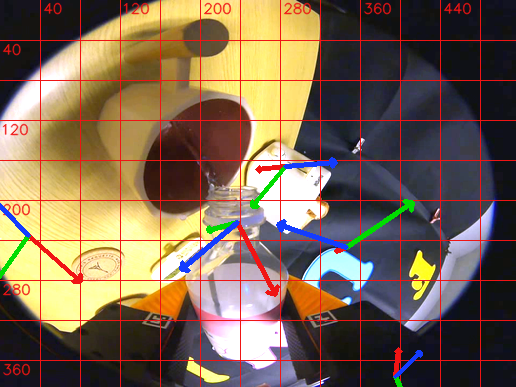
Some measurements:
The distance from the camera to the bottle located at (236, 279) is 8.2 cm.
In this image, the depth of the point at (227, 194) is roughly 8.8 cm.
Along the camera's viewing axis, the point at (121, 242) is 18.6 cm out.
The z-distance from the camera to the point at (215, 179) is 12.2 cm.
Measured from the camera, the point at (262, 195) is 39.9 cm away.
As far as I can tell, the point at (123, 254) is 19.7 cm from the camera.
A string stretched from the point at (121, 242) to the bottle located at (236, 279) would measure 21.1 cm.
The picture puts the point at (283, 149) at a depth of 38.3 cm.
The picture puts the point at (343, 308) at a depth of 6.8 cm.
